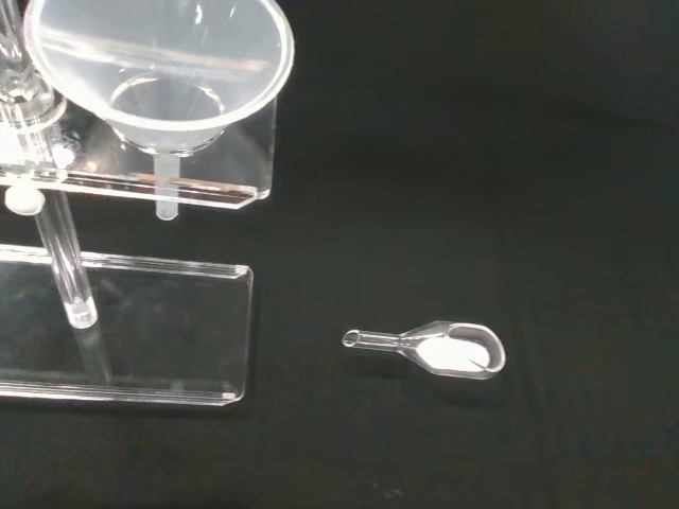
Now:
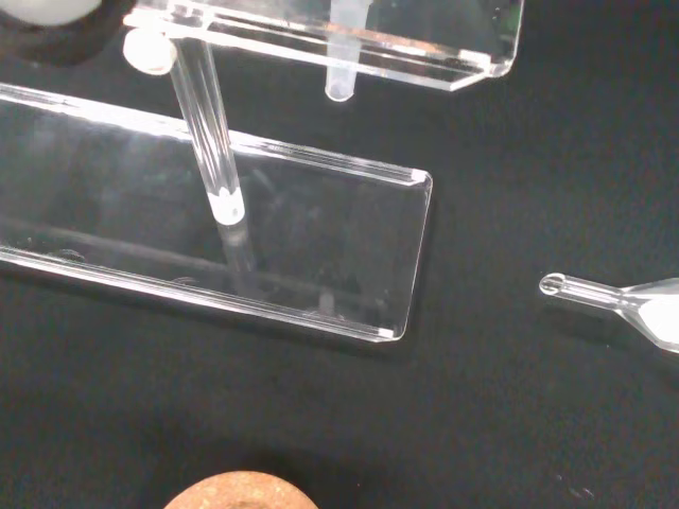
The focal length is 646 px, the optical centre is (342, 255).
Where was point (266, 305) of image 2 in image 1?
[124, 390]
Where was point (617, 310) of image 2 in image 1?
[399, 350]
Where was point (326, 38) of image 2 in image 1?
[153, 184]
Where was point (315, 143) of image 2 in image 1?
[153, 253]
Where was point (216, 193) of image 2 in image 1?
[72, 302]
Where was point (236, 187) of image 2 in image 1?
[88, 296]
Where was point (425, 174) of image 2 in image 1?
[247, 268]
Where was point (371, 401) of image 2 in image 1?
[222, 453]
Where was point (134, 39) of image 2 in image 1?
[11, 193]
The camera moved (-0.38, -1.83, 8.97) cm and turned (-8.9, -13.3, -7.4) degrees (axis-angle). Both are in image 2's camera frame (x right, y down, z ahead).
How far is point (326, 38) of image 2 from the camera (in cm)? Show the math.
In image 1: (153, 184)
Lens distortion: small
With the camera's turn undone = (153, 184) rotated by (8.9, 13.3, 7.4) degrees = (322, 70)
Disparity in y = 70 − 38 = 32 px
Pixels from centre = 70 − 255 = -185 px
Depth = (focal length × move down − pixels from centre × move ahead) ÷ disparity = (646 × (-1.83) − (-185) × 8.97) ÷ 32 = (-1182.18 − (-1659.45)) ÷ 32 = 477.27 ÷ 32 = 14.9 cm
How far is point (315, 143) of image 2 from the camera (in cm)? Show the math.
In image 1: (153, 253)
Lens distortion: small
With the camera's turn undone = (153, 253) rotated by (8.9, 13.3, 7.4) degrees = (315, 139)
Disparity in y = 139 − 143 = -4 px, too small to triangulate
Depth ≈ 35.2 cm
